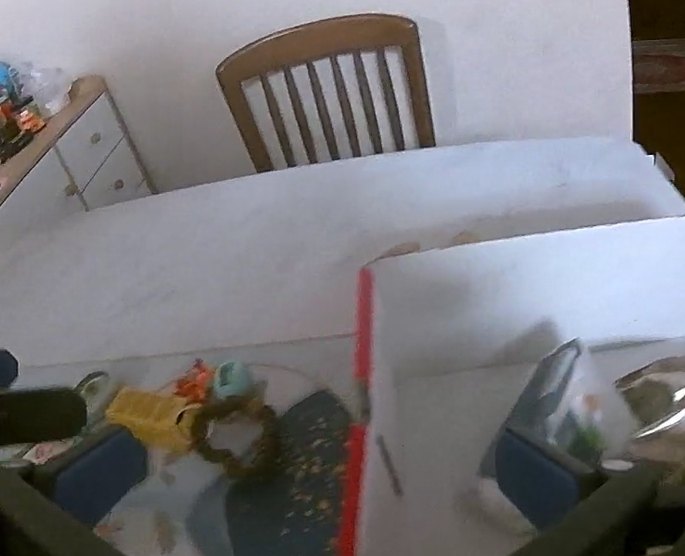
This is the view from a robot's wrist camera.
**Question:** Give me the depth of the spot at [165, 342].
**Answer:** 522 mm.

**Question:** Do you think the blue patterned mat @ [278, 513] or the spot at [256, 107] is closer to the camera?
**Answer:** The blue patterned mat @ [278, 513].

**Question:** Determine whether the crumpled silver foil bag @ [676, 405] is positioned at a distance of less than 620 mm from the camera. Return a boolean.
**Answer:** True

